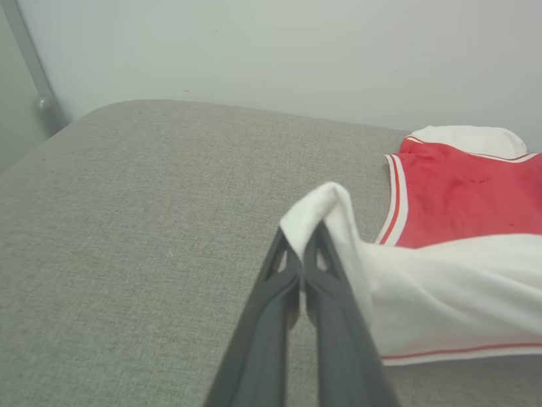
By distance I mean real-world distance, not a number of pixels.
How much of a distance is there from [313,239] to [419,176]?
0.256m

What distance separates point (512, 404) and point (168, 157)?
0.336 metres

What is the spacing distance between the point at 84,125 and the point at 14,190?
0.136 metres

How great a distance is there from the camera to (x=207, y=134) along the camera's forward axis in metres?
0.379

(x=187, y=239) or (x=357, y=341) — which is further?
(x=187, y=239)

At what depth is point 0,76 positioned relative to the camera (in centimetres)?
60.3

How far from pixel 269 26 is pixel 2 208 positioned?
1.424 ft

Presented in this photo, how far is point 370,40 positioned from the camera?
502mm

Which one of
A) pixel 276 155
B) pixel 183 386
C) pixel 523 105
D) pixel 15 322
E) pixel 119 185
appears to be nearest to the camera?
pixel 183 386

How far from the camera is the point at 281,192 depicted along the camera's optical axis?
292 millimetres

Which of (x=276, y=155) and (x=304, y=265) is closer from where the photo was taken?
(x=304, y=265)

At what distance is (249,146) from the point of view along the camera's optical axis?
35.7 cm

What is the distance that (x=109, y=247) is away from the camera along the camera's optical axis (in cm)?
24.8

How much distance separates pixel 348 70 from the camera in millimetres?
540

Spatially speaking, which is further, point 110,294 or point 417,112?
point 417,112

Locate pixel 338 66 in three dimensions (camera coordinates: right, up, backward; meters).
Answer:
(0.114, 0.235, -0.540)

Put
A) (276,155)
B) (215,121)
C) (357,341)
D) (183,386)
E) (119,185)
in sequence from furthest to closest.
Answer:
(215,121), (276,155), (119,185), (183,386), (357,341)

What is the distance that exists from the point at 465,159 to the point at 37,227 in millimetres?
394

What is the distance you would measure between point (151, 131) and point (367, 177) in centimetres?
24.5

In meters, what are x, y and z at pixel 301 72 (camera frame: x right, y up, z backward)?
(0.054, 0.229, -0.562)

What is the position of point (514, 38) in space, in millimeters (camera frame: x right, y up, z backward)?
(375, 258, -445)

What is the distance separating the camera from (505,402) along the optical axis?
6.42 inches

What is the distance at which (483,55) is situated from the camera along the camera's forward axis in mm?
471
